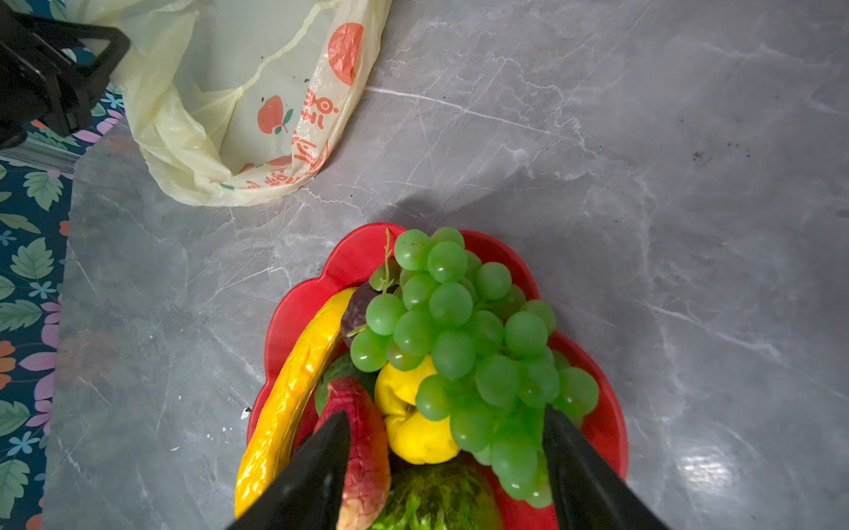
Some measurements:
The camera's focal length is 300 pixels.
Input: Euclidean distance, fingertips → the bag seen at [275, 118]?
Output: 38.3 centimeters
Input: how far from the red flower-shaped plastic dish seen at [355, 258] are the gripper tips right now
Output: 15.2 centimeters
